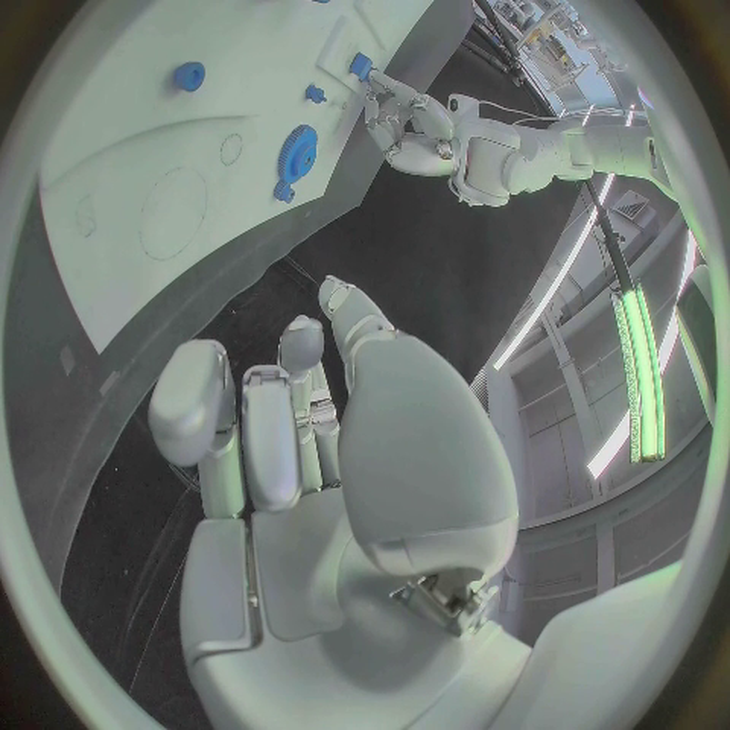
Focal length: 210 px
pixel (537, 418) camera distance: 1945 mm
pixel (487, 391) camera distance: 1827 mm
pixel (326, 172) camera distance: 307 mm
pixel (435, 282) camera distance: 932 mm
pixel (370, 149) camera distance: 415 mm
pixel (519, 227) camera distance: 689 mm
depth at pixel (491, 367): 2102 mm
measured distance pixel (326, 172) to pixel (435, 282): 765 mm
